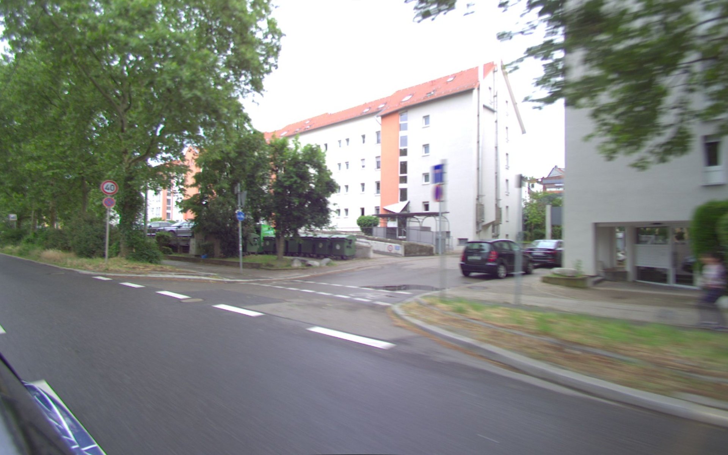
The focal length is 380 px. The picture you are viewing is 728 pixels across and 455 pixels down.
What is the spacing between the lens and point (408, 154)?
37.0 meters

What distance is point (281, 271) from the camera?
18.2 m

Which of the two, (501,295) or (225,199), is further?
(225,199)

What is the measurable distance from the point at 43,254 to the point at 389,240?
2272 cm

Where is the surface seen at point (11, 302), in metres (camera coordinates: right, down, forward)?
(-7.89, 1.68, 8.59)

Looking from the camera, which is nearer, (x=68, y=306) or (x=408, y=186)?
(x=68, y=306)

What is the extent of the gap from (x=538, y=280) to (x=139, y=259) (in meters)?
16.9

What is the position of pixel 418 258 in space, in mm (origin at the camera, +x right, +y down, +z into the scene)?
(4071, 2099, 25733)

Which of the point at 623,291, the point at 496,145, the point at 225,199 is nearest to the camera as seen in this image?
the point at 623,291

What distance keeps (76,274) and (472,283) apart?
1550cm

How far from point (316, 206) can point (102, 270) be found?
9.72 metres

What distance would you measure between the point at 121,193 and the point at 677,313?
2244 centimetres

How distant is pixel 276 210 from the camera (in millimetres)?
18831

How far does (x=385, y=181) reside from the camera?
37.8m

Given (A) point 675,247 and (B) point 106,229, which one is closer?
(A) point 675,247

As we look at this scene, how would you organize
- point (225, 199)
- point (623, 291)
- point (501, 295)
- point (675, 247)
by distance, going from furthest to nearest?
point (225, 199) > point (675, 247) > point (623, 291) > point (501, 295)

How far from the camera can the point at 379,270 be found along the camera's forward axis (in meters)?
18.7

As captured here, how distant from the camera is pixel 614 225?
633 inches

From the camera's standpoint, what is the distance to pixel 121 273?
1421 centimetres

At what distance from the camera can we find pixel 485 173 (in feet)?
110

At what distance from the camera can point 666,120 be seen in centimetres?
782

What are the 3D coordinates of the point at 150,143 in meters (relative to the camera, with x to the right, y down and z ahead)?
(-8.54, -3.30, 15.54)

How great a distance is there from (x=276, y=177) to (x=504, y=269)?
40.2ft
